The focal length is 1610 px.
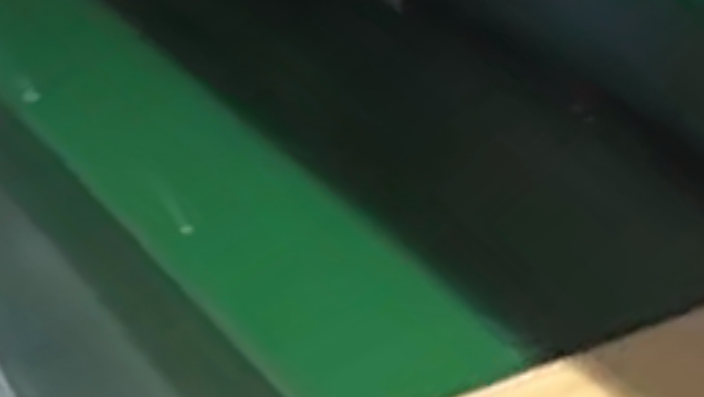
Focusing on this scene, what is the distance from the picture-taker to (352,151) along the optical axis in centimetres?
137.7

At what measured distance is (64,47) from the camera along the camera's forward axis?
124.9 cm

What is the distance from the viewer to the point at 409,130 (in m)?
1.384

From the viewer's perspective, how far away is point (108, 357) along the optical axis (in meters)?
0.791

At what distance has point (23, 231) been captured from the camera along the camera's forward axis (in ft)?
3.488

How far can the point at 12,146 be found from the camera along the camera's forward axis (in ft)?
3.522

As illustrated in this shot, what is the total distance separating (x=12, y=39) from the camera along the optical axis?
1.266 m
